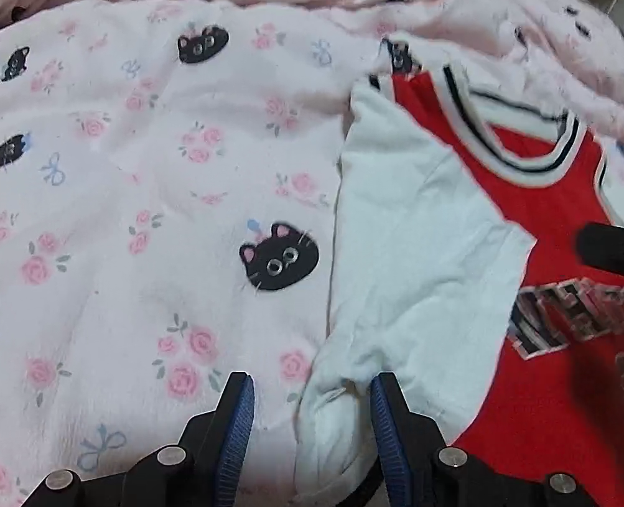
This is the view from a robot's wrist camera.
[request] depth of the point at [254, 145]
[reply] 19.6 cm.
[request] Pick the farther one: the point at [275, 405] or the point at [476, 258].
[reply] The point at [476, 258].
[request] Could you tell me how far apart the jersey at pixel [585, 364] and the point at [275, 405] really are?
[reply] 15.0 cm.
[request] Is the point at [588, 386] nearer than 30 cm to the camera or not?
[reply] Yes.
[request] Okay, the point at [50, 138] versus the point at [58, 489]: which one's closer to the camera?
[reply] The point at [58, 489].
[request] How much distance separates the camera from the point at [565, 354]?
[reply] 14.8 cm.
[request] What's the depth of the jersey at pixel [585, 364] in this frame?
[reply] 14.6 cm.
